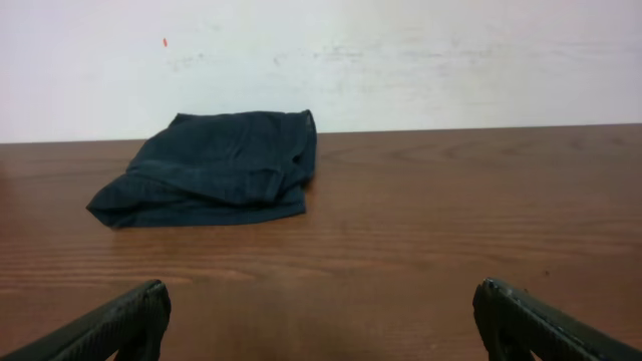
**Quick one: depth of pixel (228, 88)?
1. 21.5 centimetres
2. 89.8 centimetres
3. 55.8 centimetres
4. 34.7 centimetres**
3

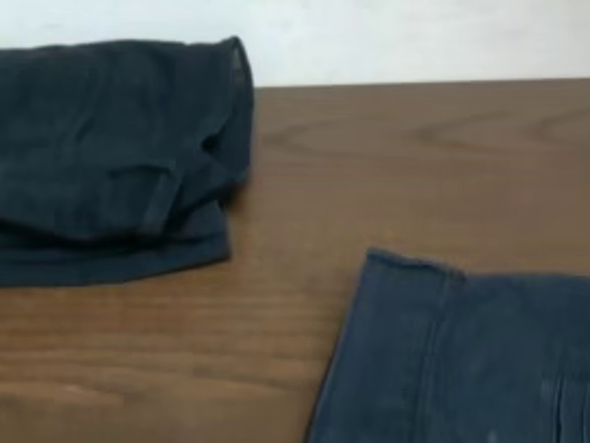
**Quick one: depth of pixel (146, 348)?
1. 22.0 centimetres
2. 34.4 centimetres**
2

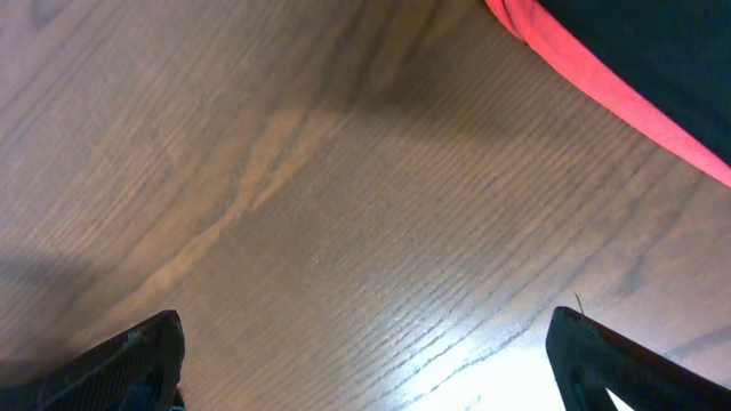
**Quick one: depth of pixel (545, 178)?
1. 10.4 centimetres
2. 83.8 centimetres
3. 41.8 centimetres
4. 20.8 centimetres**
4

